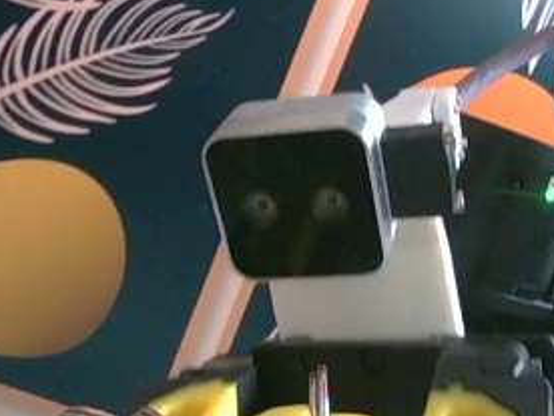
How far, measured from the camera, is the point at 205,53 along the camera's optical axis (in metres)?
0.675

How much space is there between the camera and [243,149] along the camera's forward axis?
7.59 inches

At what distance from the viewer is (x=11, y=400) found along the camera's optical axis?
72.1cm

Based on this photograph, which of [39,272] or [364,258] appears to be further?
[39,272]

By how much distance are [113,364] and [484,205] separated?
52.6cm

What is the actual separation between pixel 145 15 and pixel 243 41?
0.085 m

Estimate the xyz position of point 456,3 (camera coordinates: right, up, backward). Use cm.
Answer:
(15.6, 17.8, -67.6)

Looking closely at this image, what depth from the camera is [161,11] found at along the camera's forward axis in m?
0.666

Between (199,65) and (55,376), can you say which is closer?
(199,65)

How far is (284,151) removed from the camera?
0.190 meters

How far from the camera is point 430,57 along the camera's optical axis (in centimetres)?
68.4

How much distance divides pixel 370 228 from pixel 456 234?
83 mm

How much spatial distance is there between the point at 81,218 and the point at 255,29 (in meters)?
0.222

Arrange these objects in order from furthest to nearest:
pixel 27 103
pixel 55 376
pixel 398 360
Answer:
pixel 55 376, pixel 27 103, pixel 398 360

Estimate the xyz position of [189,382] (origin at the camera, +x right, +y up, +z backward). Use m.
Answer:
(-0.021, -0.042, -0.197)

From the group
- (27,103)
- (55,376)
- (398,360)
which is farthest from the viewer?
(55,376)

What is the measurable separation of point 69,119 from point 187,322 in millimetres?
206

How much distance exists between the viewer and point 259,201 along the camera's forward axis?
0.648ft

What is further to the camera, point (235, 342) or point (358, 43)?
point (235, 342)

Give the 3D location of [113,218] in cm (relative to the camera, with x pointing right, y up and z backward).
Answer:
(-14.2, -0.8, -69.8)

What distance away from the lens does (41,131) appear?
2.231 feet

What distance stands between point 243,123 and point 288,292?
4.8 cm

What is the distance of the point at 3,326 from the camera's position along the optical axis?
2.330 ft
